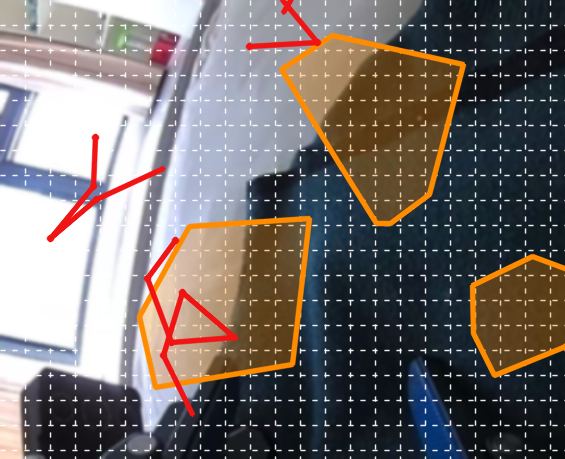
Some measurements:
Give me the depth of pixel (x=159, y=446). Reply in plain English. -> The camera is separated from pixel (x=159, y=446) by 0.071 metres.
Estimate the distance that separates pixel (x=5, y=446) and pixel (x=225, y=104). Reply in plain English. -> Pixel (x=5, y=446) and pixel (x=225, y=104) sit about 2.538 metres from each other.
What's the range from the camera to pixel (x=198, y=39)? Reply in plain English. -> As far as I can tell, pixel (x=198, y=39) is 1.682 metres from the camera.
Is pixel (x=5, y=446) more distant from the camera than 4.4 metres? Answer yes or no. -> No.
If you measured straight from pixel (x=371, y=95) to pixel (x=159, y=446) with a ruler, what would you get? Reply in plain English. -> The 3D distance between pixel (x=371, y=95) and pixel (x=159, y=446) comes to 0.167 metres.
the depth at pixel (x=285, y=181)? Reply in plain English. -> Pixel (x=285, y=181) appears at a camera distance of 0.233 metres.
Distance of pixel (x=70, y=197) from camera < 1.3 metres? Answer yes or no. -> No.
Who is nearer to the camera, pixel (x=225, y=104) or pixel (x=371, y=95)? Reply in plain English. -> Of pixel (x=225, y=104) and pixel (x=371, y=95), the camera is closer to pixel (x=371, y=95).
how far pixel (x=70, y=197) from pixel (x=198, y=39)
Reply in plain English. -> The direct distance between pixel (x=70, y=197) and pixel (x=198, y=39) works out to 1.384 metres.
